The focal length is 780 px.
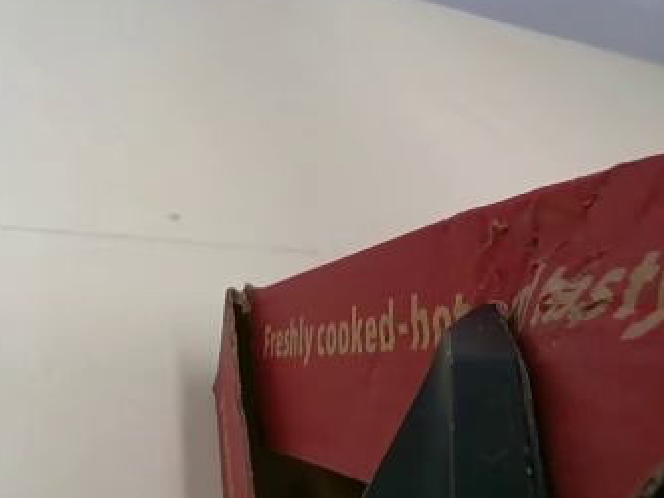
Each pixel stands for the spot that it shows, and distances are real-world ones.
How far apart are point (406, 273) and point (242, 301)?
0.334 feet

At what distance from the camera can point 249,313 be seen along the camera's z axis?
21.9cm

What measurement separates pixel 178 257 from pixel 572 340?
23.9cm

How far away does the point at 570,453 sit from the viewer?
2.48 inches

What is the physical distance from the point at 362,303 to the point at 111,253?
171 millimetres

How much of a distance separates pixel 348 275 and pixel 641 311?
3.31 inches

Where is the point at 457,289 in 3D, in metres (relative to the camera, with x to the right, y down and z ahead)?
(0.018, 0.006, 0.111)

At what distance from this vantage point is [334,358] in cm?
14.9

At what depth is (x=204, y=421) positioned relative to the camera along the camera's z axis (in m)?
0.237

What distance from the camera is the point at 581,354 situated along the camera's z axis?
69mm

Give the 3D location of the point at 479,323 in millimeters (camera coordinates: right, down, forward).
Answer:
(16, 8, 86)

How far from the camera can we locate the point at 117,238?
29.8 centimetres

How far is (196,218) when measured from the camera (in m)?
0.322

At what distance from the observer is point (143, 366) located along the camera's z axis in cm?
24.9

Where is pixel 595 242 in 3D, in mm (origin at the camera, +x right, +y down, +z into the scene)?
(28, -1, 81)

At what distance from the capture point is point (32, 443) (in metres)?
0.218
